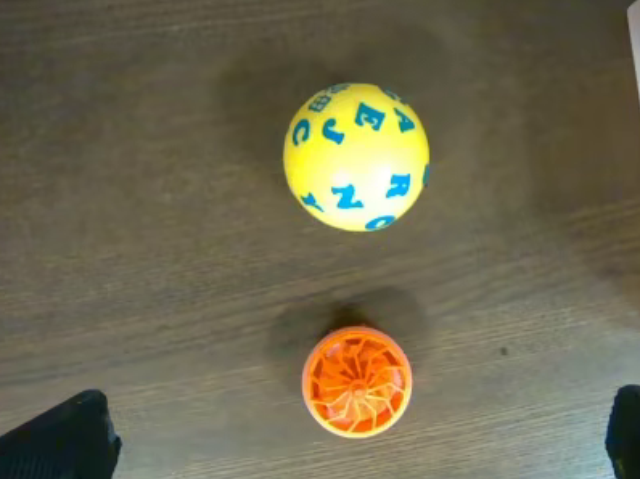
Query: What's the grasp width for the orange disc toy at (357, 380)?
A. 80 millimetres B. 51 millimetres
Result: B.
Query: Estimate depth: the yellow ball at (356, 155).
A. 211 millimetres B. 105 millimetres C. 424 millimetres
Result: A.
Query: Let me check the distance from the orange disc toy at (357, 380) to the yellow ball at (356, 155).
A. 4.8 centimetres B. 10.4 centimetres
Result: B.
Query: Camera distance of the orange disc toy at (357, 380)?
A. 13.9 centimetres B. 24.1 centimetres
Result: B.
